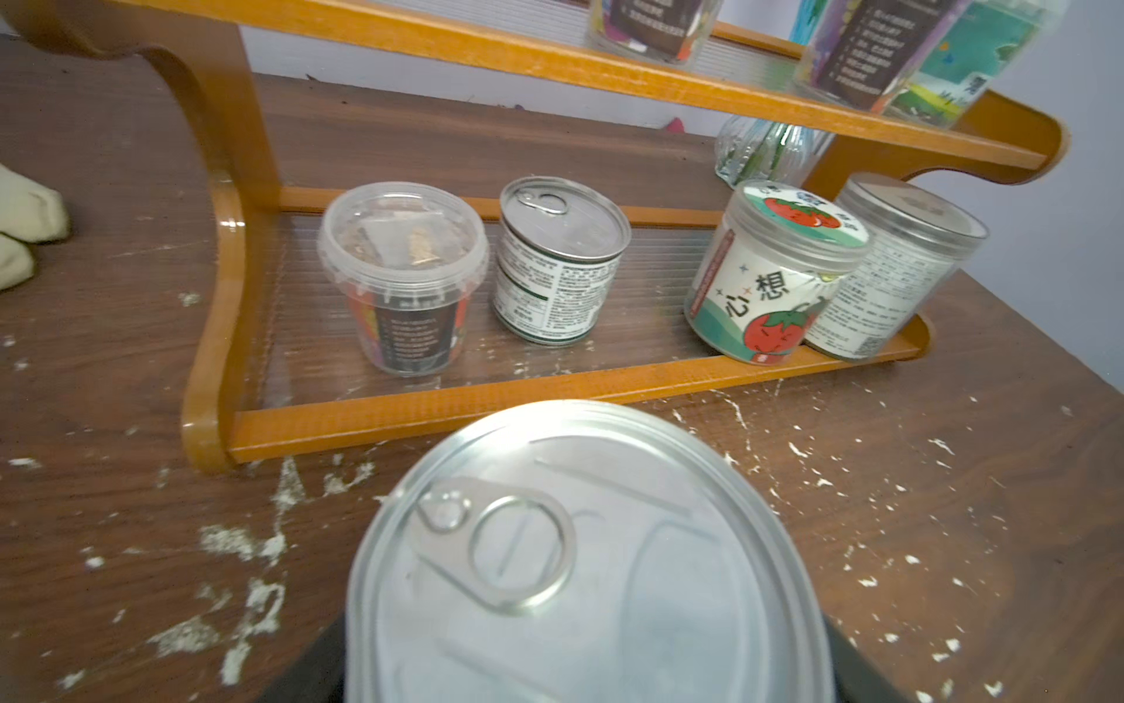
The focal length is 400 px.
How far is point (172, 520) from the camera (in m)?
0.157
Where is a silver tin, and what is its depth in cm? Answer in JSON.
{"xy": [562, 256], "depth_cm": 20.2}
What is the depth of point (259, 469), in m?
0.175
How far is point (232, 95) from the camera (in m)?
0.186
